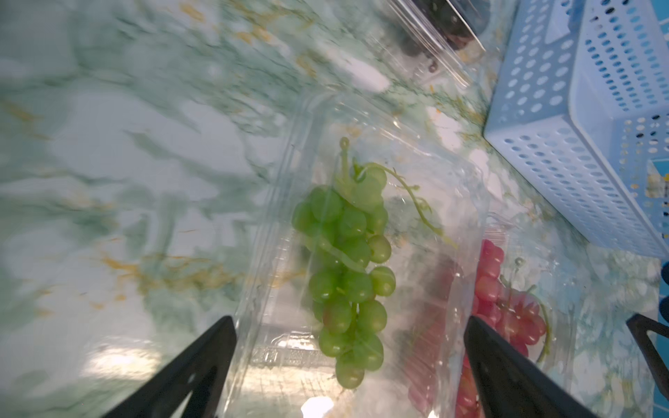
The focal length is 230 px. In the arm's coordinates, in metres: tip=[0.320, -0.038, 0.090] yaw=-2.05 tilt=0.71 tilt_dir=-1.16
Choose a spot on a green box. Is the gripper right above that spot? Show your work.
Green box: pixel (275, 254)
Spot straight below the gripper: (291, 279)
Gap right in the picture ≈ -0.011 m
Gap up in the picture ≈ 0.017 m
Picture right, in the arm's axes = (cos(yaw), sin(yaw)) = (cos(-2.05), sin(-2.05)) = (-0.461, -0.887)
Picture up, in the arm's axes = (-sin(yaw), cos(yaw)) = (0.887, -0.461)
Move = gap right × picture right + gap up × picture up = -0.011 × (-0.461, -0.887) + 0.017 × (0.887, -0.461) = (0.020, 0.002) m
Goal = tip + move = (0.320, -0.038) + (0.020, 0.002) = (0.340, -0.036) m
Length of the move = √(0.020² + 0.002²) = 0.02010 m
Lined up (within 0.02 m)? 0.02010 ≥ 0.02, so no
